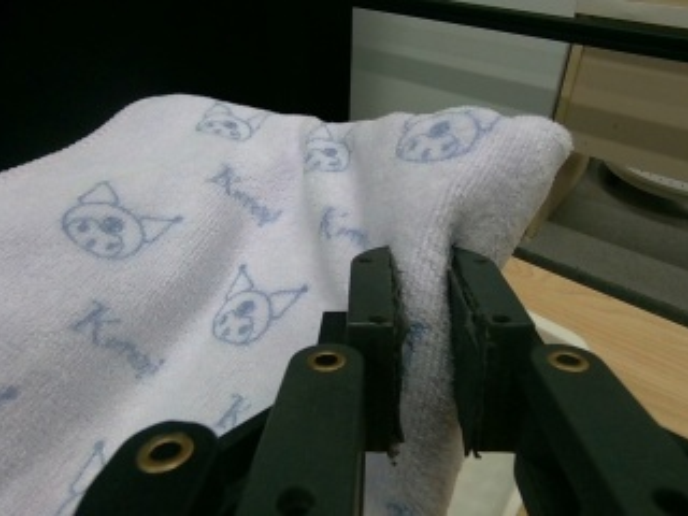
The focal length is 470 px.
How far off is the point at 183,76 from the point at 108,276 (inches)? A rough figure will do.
39
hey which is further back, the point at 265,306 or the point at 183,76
point at 183,76
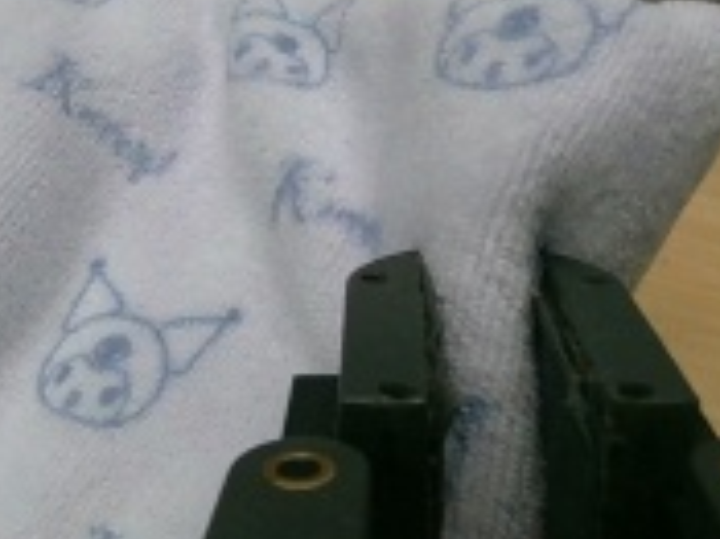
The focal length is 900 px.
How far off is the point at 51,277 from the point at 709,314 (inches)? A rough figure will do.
10
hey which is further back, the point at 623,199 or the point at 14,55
point at 14,55
